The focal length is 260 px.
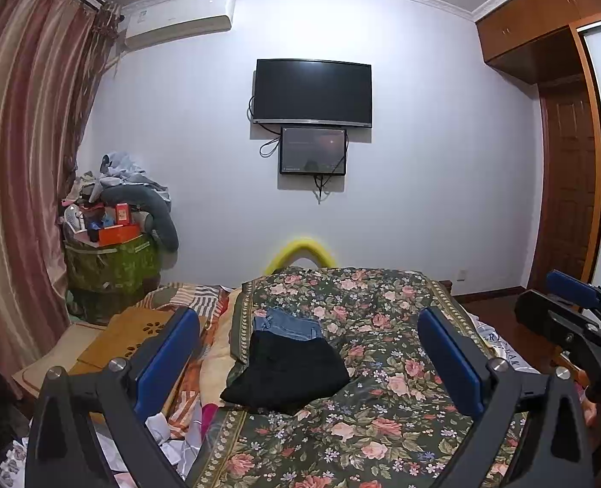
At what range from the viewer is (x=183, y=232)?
64.21 inches

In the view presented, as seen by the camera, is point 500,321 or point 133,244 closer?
point 133,244

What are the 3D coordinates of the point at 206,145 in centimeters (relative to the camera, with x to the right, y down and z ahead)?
(-59.6, -61.4, 149.6)

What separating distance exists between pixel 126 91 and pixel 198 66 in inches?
23.37

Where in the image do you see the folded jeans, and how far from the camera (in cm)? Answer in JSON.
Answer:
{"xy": [286, 323], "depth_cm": 72.5}

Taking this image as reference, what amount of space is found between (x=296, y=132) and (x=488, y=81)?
5.432ft

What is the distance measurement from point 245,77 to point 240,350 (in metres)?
1.527

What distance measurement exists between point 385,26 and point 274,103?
1017 millimetres

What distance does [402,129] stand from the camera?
4.937 ft

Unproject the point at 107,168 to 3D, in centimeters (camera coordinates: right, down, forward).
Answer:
(-124.0, -46.5, 130.2)

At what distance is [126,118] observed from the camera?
1.403m

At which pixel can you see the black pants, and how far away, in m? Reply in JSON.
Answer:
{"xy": [290, 371], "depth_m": 0.518}

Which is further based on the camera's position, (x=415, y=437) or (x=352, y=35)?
(x=352, y=35)

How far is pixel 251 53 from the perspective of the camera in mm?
1342

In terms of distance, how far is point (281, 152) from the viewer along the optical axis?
1.462 meters

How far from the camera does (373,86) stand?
56.06 inches

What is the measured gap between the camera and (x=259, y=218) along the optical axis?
1.629 m

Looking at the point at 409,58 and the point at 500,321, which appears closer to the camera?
the point at 409,58

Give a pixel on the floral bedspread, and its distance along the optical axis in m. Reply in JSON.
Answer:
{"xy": [385, 424], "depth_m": 0.325}

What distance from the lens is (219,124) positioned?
1464 millimetres
